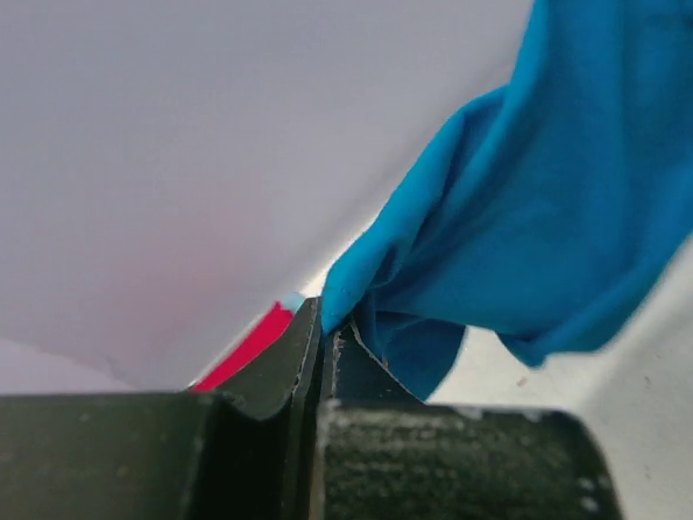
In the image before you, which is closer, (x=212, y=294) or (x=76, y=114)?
(x=76, y=114)

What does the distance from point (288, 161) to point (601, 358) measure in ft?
1.513

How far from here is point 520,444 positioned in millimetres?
32

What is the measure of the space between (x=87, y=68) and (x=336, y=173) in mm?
350

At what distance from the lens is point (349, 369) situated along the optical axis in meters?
0.090

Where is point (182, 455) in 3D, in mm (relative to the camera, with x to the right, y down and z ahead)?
(-12, 14, 32)

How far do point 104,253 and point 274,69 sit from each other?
1.079 ft

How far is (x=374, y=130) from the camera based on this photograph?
0.696 meters

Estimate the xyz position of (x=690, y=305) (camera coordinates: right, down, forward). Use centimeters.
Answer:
(32.8, 4.3, 43.3)

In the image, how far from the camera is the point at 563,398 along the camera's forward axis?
45.5cm

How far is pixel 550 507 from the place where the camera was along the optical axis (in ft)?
0.098

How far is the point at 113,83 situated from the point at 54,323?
342mm

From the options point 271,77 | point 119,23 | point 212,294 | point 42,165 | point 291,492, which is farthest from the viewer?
point 212,294

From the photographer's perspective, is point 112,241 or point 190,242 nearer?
point 112,241

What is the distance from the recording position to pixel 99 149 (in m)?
0.534

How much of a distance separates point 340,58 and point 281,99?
0.097 m

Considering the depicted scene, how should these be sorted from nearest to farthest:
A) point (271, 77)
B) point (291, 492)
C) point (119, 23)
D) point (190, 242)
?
point (291, 492) < point (119, 23) < point (271, 77) < point (190, 242)

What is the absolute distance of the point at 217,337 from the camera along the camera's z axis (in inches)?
30.40

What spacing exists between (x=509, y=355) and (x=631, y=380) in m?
0.119

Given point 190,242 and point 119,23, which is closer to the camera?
point 119,23

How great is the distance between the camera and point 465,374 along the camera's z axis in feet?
1.720

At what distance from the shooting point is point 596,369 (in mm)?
451

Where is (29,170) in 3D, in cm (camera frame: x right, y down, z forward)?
(-36.0, -10.2, 51.2)
